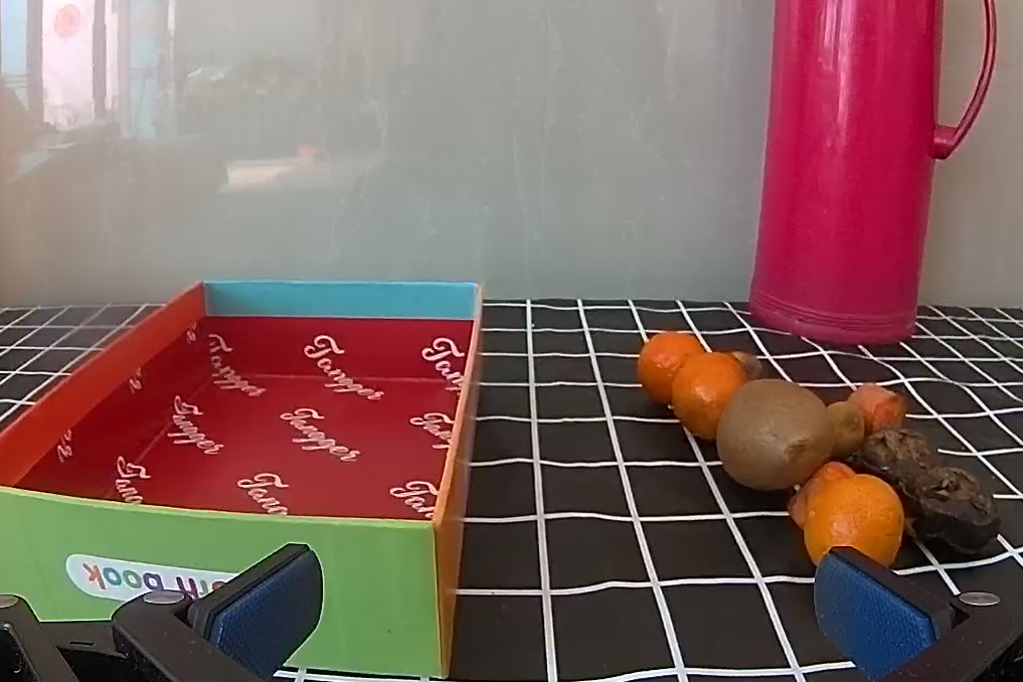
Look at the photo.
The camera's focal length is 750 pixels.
Assuming x increases rightward, does the tall pink thermos jug have a smaller x-coordinate than the image's centre pixel?
a) no
b) yes
a
Suppose the tall pink thermos jug were placed in the kiwi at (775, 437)'s spot. Would it appear smaller in the camera image than it does now?
a) no
b) yes
a
Which vertical edge of the picture, right or left, is nearest to the box at (256, 418)?
a) left
b) right
a
With two side-by-side cameras at this spot, which would have the smaller pixel offset between views: the kiwi or the tall pink thermos jug?
a) the tall pink thermos jug
b) the kiwi
a
